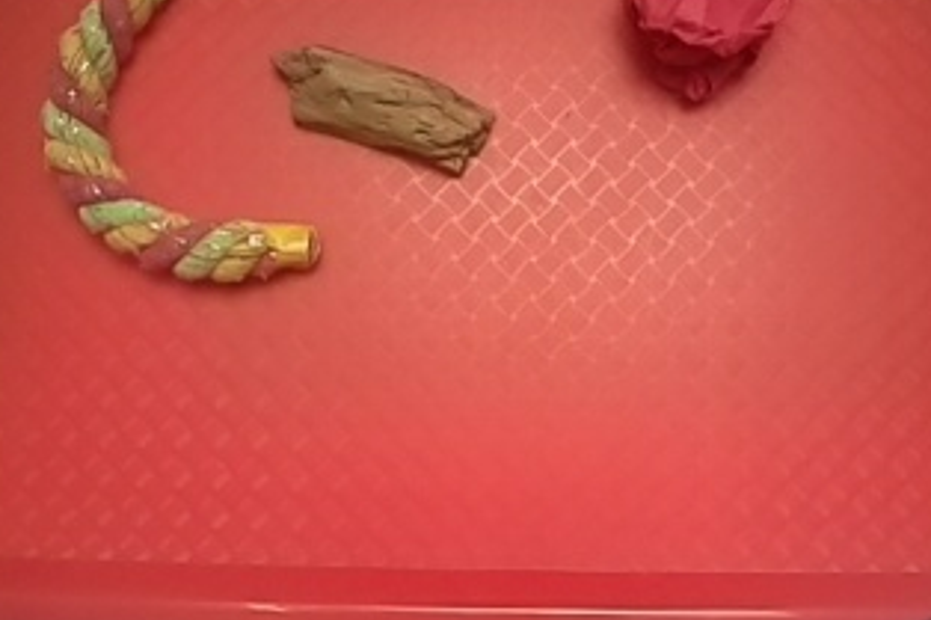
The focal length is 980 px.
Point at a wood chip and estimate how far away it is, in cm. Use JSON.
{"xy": [383, 108], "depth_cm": 27.8}
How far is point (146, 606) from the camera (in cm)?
27.2
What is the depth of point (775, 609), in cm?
27.0
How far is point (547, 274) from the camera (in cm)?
28.6
